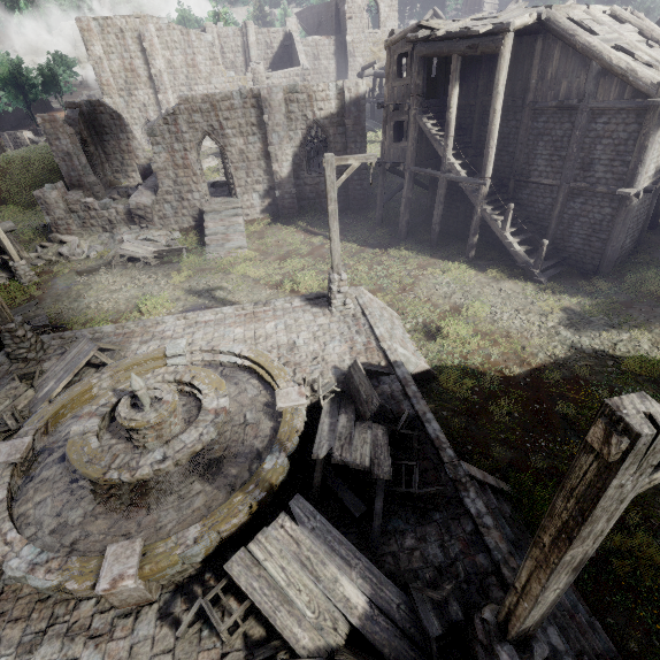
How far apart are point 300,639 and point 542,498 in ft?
18.4

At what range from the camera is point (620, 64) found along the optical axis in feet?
43.4

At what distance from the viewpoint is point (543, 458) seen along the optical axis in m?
9.01

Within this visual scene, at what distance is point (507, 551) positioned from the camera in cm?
582

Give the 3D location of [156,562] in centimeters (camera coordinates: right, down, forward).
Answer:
(-261, 352, 552)

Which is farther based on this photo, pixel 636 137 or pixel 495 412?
pixel 636 137

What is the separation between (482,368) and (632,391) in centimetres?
418

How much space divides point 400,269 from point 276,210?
11666 mm

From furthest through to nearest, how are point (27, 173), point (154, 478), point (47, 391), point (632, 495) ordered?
1. point (27, 173)
2. point (47, 391)
3. point (154, 478)
4. point (632, 495)

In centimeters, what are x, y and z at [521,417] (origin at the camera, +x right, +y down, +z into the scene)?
(537, 247, 1011)

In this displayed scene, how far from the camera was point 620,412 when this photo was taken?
2127 millimetres

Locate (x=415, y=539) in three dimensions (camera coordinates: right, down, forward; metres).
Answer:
(1.48, 3.61, 6.19)

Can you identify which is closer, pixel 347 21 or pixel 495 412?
pixel 495 412

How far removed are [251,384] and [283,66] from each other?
49.7 metres

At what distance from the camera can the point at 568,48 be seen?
14.4 m

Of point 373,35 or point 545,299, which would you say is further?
point 373,35

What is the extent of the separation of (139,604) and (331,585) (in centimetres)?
312

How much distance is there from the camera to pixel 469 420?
10.2 metres

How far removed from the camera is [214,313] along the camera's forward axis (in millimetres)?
13049

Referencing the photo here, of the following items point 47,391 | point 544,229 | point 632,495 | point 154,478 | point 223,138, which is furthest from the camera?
point 223,138

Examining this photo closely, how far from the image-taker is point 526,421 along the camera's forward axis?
9.99 metres

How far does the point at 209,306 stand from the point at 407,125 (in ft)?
45.0

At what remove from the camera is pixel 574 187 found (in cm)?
1570
